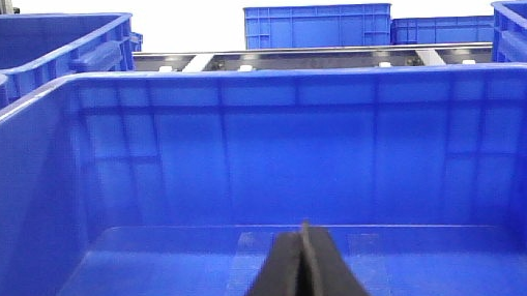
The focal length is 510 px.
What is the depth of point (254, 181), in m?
0.49
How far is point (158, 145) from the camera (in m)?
0.48
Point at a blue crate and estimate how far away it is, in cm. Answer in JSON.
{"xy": [332, 26], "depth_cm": 150.5}
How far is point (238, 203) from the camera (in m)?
0.50
